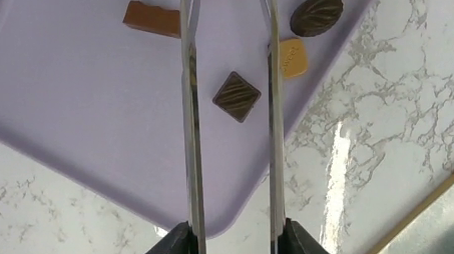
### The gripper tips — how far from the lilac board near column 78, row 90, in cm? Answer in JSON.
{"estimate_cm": 19.6}

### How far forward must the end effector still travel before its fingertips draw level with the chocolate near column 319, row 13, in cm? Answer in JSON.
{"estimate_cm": 17.0}

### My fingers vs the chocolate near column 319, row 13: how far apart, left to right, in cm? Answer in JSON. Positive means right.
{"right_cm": 5.4}

